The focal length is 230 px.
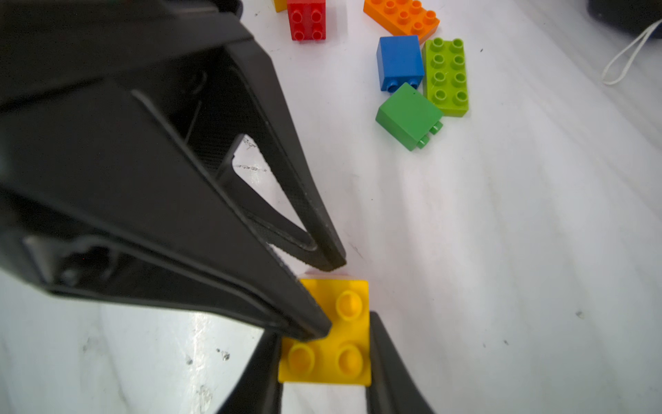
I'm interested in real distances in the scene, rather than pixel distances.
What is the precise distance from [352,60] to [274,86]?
155 mm

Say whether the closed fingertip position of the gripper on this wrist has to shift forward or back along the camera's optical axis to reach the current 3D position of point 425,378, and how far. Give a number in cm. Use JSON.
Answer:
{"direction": "forward", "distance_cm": 4.7}

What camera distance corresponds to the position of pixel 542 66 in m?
0.200

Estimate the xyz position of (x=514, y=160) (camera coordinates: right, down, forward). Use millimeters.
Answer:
(148, -27, 178)

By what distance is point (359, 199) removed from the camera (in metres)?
0.172

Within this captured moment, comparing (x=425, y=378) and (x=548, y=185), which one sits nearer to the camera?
(x=425, y=378)

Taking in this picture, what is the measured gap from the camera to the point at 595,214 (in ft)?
0.546

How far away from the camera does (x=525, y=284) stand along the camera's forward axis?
0.155 metres

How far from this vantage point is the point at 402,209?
0.558ft

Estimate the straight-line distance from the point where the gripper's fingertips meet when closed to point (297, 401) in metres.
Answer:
0.081

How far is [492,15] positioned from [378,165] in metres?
0.182

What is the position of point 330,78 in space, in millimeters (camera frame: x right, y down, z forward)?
(6, -97, 201)

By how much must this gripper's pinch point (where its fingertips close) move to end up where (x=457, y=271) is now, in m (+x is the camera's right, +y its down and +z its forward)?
(0.092, -0.004, 0.063)

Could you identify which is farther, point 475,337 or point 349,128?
point 349,128

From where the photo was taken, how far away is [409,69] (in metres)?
0.182

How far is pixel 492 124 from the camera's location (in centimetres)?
18.6

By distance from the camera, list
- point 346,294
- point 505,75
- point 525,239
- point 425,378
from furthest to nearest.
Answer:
point 505,75, point 525,239, point 425,378, point 346,294

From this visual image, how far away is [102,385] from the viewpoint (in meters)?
0.147

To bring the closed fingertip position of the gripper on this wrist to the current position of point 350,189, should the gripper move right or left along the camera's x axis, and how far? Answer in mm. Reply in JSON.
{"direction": "right", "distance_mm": 20}

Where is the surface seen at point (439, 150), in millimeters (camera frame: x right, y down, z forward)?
(91, -35, 181)

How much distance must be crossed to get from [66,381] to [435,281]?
247mm

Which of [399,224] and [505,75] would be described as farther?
[505,75]

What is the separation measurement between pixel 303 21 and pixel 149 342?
0.826 ft

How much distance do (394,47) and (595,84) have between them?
0.568 feet

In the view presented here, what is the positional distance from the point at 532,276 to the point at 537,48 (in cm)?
18.5

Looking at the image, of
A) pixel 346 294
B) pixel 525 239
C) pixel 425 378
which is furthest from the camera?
pixel 525 239

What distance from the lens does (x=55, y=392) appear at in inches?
5.76
